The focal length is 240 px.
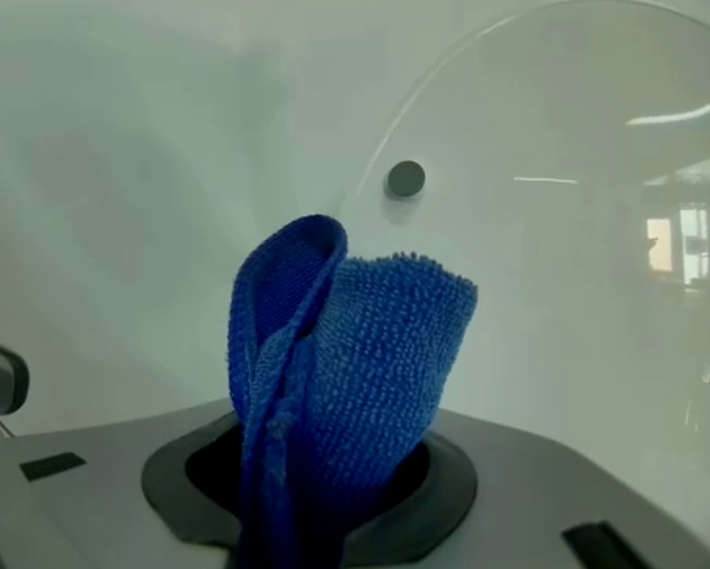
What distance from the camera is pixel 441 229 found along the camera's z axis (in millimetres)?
382

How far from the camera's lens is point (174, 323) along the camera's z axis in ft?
1.252

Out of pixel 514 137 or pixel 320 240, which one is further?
pixel 514 137

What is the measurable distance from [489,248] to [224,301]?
536 millimetres

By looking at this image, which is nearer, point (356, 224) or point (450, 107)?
point (450, 107)

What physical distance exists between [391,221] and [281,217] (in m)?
0.259

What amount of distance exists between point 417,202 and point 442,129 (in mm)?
127

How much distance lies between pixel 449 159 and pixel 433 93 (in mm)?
115

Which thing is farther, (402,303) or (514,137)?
(514,137)

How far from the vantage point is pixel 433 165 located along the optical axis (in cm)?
36.0

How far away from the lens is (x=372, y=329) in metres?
0.054

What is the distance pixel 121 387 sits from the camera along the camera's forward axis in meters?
0.277

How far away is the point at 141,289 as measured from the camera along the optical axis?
0.323m

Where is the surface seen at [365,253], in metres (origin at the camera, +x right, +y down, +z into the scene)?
(0.021, -0.059, 0.448)

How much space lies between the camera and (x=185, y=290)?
403 millimetres

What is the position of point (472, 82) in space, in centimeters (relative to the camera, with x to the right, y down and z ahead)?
(19.7, -31.1, 29.3)

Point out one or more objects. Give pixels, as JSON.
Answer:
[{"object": "cloth", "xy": [345, 367]}]

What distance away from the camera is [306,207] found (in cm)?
48.1
